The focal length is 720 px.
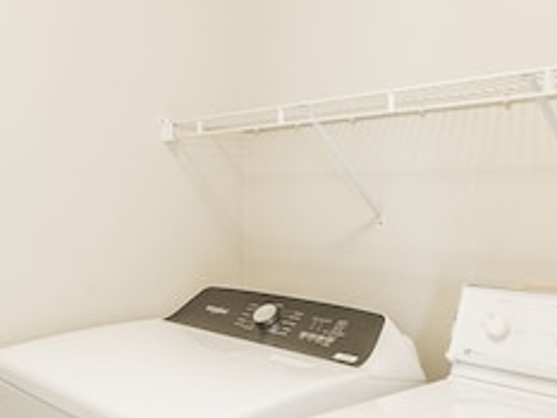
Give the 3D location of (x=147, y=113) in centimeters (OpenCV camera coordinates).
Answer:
(-36, -26, 192)

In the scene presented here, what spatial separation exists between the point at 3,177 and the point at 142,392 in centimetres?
66

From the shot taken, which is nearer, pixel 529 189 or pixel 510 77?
pixel 510 77

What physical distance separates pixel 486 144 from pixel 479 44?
8.6 inches

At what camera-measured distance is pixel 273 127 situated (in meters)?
1.91

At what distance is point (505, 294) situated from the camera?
1.41 meters

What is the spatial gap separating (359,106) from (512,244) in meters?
0.49

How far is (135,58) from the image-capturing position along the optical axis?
1.89 meters

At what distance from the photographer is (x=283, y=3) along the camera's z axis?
207 centimetres

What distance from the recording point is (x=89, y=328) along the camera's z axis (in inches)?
69.6

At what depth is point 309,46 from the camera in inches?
78.4

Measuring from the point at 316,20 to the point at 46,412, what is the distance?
4.04 ft

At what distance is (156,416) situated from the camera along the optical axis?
1148 mm

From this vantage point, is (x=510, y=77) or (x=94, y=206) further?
(x=94, y=206)

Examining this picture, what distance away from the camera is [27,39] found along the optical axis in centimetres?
164

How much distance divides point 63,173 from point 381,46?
0.85 meters

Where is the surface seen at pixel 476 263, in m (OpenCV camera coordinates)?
(0.42, 0.12, 1.64)

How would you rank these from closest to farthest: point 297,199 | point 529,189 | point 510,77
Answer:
point 510,77, point 529,189, point 297,199

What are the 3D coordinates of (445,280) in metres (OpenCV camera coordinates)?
(0.37, 0.16, 1.70)

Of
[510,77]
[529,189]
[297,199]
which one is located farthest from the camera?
[297,199]

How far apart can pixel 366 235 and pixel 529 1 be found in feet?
2.12

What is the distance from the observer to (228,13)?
2.14 meters
